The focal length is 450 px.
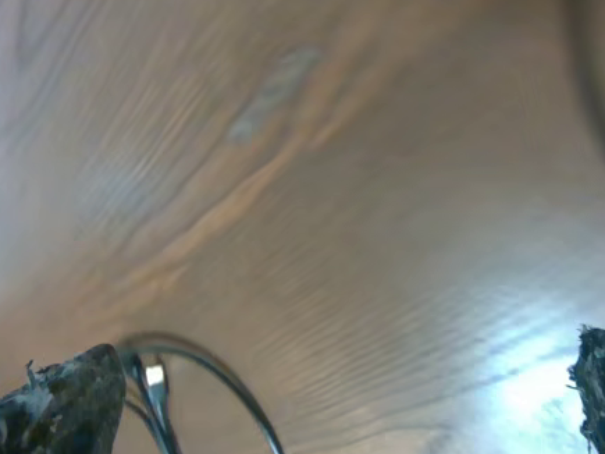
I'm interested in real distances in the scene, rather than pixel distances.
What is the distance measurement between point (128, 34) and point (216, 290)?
198 millimetres

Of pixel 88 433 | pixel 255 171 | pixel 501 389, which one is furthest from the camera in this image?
pixel 255 171

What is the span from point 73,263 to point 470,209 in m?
0.38

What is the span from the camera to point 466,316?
9.36 inches

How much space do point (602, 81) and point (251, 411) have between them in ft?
1.03

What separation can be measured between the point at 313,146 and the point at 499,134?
4.18 inches

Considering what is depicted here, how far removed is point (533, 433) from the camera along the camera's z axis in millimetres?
231

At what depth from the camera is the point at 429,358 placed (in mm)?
256

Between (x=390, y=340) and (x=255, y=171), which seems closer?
(x=390, y=340)

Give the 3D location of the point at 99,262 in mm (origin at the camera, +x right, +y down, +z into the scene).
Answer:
(-182, 32, 420)

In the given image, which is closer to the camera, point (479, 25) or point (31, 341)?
point (479, 25)

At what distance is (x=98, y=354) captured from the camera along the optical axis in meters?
0.09

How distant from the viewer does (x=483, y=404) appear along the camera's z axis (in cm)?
24.3

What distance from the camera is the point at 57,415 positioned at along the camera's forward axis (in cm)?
7.6

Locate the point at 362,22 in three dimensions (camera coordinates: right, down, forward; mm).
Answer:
(32, -108, 235)

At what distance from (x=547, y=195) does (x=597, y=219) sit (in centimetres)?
2.4

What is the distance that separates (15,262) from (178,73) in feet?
1.08

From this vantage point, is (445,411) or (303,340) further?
(303,340)

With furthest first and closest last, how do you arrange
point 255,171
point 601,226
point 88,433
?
1. point 255,171
2. point 601,226
3. point 88,433

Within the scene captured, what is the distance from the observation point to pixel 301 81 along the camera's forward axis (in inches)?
10.37

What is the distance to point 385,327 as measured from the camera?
26.8cm

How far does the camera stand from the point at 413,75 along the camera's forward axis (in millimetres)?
226

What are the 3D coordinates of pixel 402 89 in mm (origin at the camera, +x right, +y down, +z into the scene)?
(52, -71, 231)
